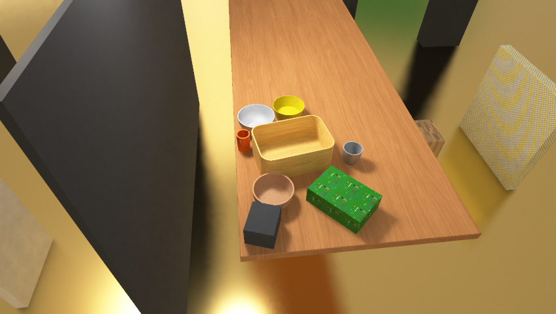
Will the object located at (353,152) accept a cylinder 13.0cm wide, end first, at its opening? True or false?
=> False
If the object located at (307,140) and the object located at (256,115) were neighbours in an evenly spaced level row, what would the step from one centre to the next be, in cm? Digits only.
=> 19.7
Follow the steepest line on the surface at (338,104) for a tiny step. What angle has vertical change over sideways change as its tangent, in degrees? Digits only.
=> 0
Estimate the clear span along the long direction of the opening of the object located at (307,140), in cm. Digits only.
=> 24.3
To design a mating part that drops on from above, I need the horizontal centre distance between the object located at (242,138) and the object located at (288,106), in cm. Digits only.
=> 24.8
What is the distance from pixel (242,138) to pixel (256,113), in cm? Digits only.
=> 19.8
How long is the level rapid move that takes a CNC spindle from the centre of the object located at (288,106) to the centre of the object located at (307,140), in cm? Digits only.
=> 22.7
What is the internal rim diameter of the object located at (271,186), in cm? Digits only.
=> 11.9
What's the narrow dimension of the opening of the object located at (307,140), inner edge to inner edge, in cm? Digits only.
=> 16.6
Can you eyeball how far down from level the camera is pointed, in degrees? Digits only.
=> 46
